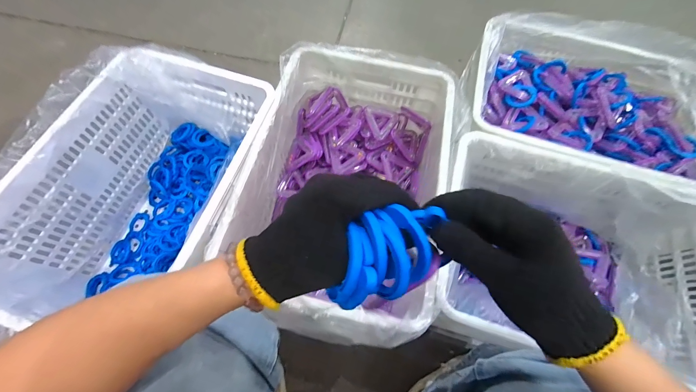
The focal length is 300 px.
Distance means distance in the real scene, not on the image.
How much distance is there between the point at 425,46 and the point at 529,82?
1.011 meters

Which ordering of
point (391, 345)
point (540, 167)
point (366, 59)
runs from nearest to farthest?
point (391, 345) < point (540, 167) < point (366, 59)

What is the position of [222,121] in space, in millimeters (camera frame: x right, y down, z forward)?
(-310, -184, 737)

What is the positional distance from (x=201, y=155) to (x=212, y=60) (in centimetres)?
46.9

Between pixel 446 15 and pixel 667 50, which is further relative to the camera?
pixel 446 15

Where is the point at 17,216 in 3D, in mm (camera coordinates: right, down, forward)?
(-589, 37, 530)

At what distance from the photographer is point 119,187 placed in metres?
0.728

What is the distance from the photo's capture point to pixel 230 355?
316 mm

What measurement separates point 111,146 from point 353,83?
1.905 feet

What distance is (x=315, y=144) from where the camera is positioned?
750mm

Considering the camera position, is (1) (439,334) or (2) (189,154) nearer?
(1) (439,334)

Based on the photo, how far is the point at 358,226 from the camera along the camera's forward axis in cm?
21.2

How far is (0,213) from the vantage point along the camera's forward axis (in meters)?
0.504

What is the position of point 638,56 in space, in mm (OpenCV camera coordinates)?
(698, -335, 715)

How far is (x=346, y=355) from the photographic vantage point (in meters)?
0.689

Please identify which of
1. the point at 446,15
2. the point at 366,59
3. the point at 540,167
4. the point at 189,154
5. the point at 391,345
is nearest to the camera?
the point at 391,345

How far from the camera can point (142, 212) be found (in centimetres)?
81.4

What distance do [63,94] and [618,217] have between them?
116.3 cm

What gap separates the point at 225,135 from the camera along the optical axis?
2.445ft

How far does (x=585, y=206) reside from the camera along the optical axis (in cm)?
66.3

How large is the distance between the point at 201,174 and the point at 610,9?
142.4 cm

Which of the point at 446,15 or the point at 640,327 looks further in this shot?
the point at 446,15

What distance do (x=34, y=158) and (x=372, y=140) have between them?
0.668 m
